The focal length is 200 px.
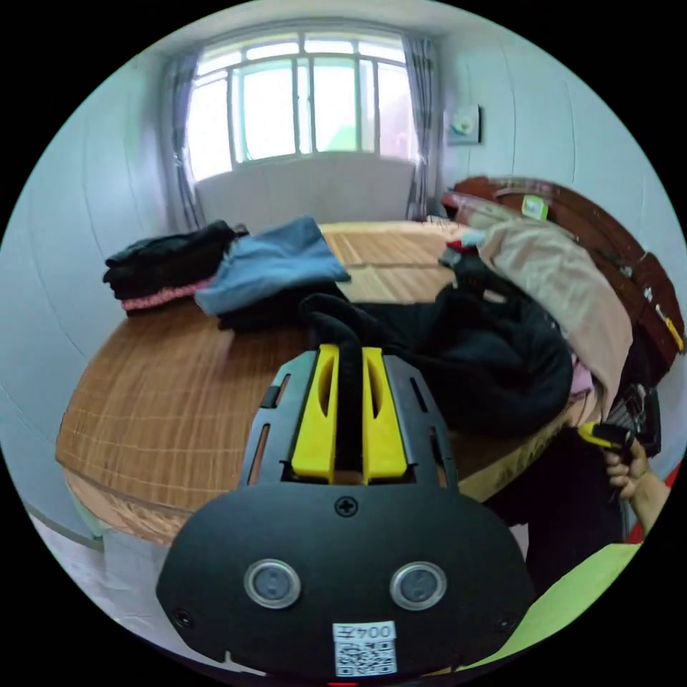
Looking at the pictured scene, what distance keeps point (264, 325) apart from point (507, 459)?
726 mm

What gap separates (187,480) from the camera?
272mm

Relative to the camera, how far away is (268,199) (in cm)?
211.1

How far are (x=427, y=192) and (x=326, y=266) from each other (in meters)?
2.990

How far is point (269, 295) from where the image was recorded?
495mm

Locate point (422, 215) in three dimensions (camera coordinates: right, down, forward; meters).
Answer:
(1.142, -1.991, 2.463)

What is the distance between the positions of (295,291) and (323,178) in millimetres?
2619

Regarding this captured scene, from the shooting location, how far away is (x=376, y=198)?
236.1 centimetres

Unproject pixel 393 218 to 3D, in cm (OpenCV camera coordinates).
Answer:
(70.8, -193.8, 256.6)

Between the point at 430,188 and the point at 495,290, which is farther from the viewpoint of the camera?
the point at 430,188

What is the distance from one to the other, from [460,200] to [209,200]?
320.3 cm

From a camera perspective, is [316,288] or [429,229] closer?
[316,288]

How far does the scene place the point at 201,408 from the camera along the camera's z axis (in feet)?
1.306

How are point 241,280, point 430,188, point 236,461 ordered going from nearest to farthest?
point 236,461, point 241,280, point 430,188

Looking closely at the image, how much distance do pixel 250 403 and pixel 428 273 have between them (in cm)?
94.0

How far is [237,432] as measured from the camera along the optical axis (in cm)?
36.6

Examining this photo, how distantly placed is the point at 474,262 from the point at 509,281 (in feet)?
0.650

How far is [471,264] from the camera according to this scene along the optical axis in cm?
79.4

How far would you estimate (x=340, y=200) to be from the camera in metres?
2.315

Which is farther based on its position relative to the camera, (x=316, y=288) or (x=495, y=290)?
(x=495, y=290)

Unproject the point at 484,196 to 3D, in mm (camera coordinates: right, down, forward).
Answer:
(1516, -1665, 1482)

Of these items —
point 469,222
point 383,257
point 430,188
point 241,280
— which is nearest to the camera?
point 241,280

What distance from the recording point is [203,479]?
0.924 feet
